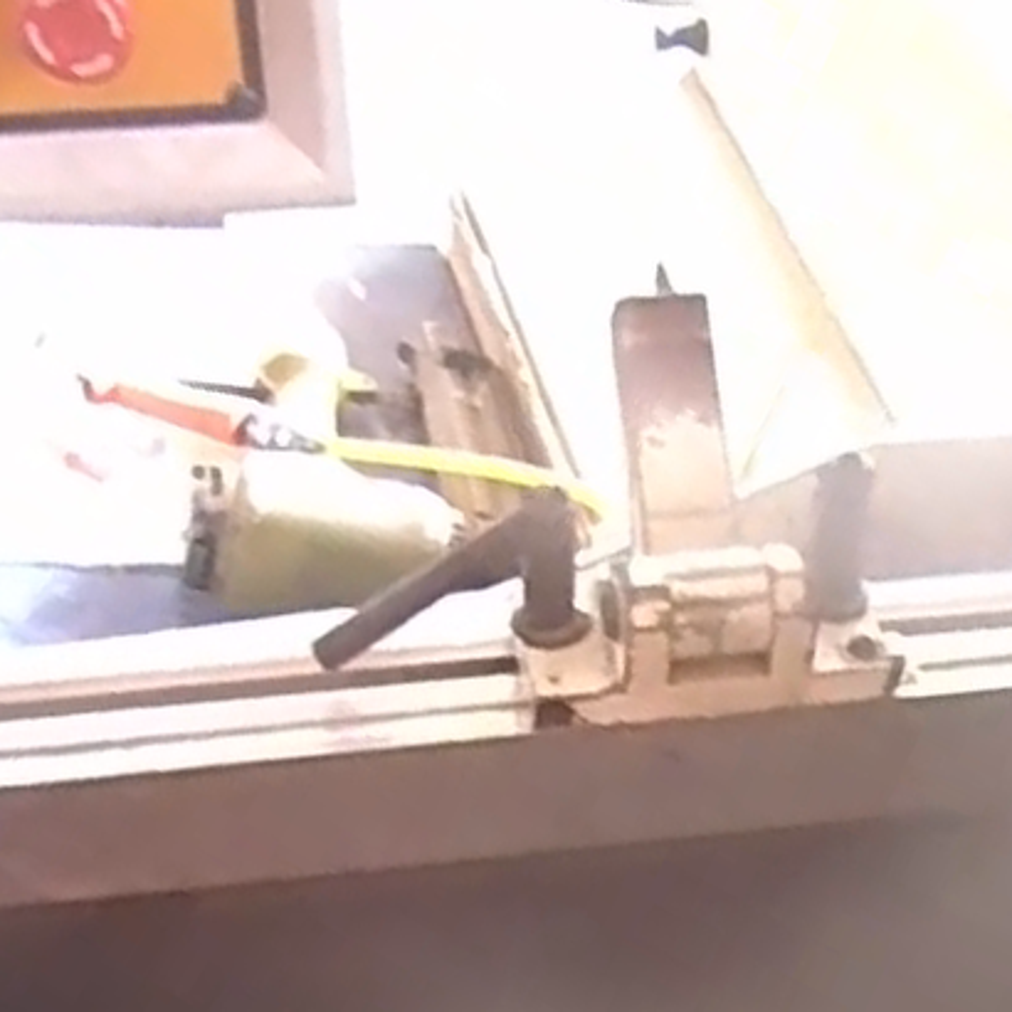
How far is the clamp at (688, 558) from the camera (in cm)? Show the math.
Endpoints: (316, 659), (906, 662)
Real span ~ 24.2 cm
Span in pixels = sqrt((906 - 316)**2 + (662 - 659)**2) = 590 px
Focal length ~ 1620 px
Distance = focal length * real span / span in pixels = 1620 * 24.2 / 590 = 66.4 cm
